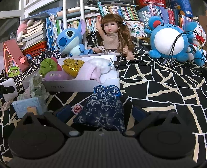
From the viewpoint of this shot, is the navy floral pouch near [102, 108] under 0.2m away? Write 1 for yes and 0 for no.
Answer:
1
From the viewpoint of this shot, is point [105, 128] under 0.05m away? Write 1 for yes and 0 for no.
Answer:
0
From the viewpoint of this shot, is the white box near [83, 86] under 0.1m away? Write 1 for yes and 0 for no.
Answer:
0
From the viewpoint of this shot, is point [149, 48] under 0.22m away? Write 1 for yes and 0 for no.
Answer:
0
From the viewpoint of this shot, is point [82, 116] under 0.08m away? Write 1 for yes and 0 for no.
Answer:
0
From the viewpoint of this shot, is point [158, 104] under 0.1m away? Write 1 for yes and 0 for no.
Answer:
0
